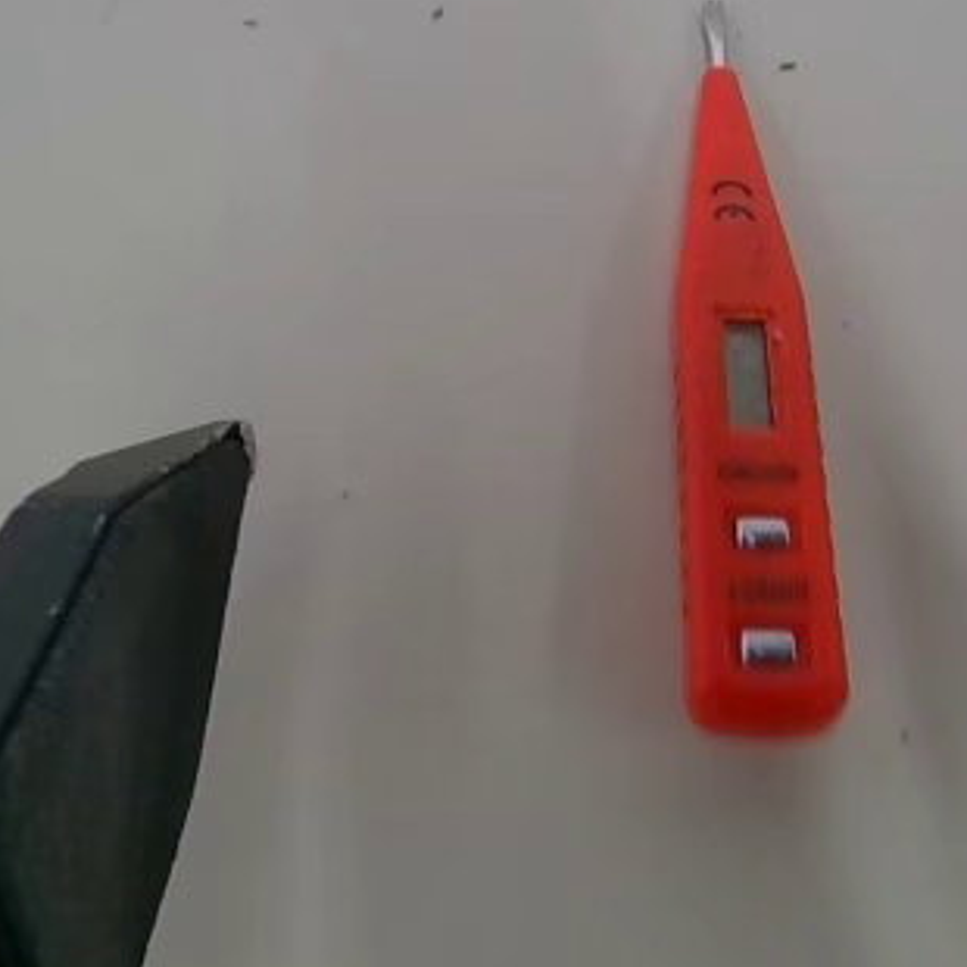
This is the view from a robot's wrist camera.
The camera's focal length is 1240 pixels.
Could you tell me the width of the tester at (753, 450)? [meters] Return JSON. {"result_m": 0.017}
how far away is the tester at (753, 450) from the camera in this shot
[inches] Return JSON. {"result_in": 5.7}
